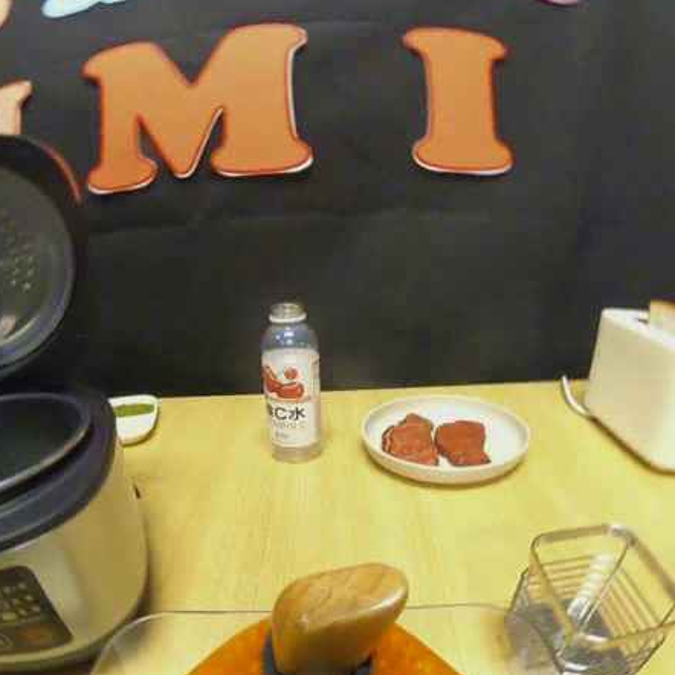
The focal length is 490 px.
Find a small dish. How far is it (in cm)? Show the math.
Location: (448, 408)
Edges: (362, 439), (529, 439)
Size in the image = 529 − 362 = 167 px
True size ≈ 21.0 cm
Distance = focal length × true size / size in the image = 490 × 21.0 / 167 = 61.6 cm
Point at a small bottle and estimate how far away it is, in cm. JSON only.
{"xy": [290, 355], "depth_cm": 52.3}
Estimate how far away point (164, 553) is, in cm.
41.1
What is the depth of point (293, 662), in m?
0.095
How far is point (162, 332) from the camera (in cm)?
78.4
